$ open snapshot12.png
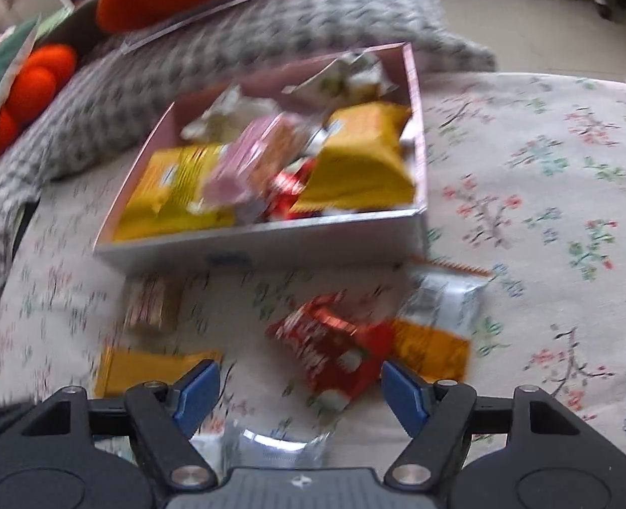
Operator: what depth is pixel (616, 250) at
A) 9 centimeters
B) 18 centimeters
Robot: B
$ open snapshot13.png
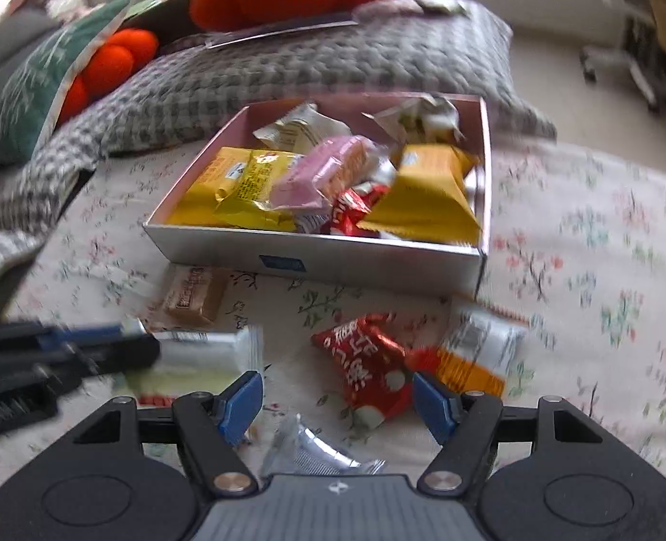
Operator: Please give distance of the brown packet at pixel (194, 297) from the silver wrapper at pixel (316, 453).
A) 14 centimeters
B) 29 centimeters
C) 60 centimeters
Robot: A
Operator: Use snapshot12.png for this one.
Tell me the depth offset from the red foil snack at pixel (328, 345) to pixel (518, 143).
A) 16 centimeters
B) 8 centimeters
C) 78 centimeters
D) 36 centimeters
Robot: B
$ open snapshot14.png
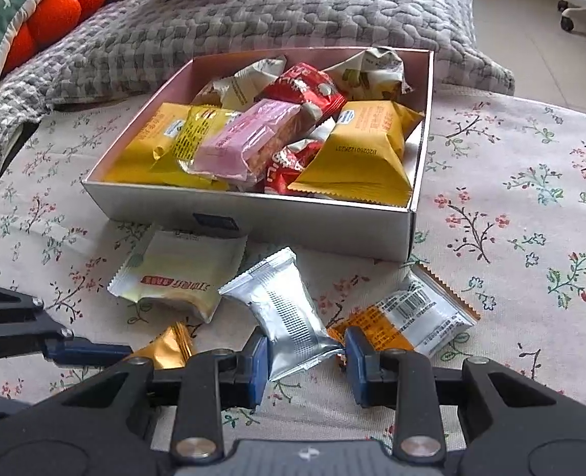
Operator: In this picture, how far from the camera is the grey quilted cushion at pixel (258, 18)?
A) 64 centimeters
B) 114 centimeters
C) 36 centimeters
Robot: C
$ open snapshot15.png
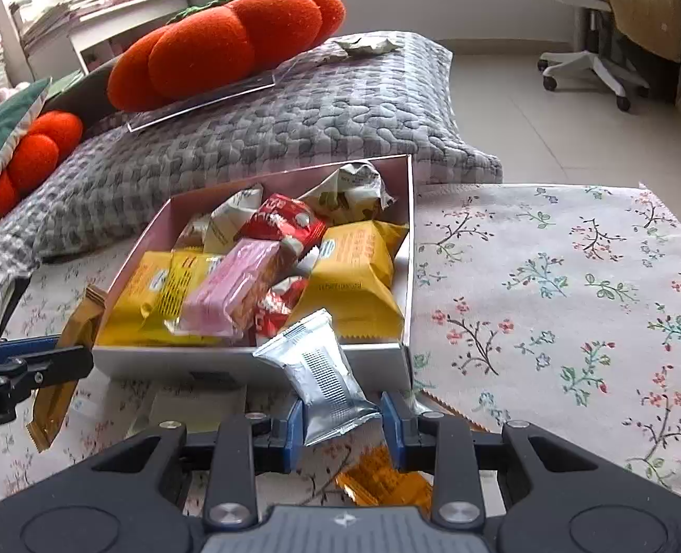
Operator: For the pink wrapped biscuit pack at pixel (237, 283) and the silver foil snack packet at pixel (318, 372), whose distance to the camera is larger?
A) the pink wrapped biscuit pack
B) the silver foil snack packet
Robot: A
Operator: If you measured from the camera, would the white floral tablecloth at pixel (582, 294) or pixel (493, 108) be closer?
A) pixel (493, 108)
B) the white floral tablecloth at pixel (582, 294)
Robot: B
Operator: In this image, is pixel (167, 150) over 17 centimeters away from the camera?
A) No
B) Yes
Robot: B
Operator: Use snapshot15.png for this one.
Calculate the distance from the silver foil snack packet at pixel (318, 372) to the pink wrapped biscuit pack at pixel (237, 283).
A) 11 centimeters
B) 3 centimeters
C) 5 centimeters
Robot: A
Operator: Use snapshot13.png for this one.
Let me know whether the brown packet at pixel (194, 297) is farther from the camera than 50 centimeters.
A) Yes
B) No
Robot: B
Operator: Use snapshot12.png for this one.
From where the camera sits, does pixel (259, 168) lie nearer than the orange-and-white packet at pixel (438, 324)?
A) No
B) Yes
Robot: A
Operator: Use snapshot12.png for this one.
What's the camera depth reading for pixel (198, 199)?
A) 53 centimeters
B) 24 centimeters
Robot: B
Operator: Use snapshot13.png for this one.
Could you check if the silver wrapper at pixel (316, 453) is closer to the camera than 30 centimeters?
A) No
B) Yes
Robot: B
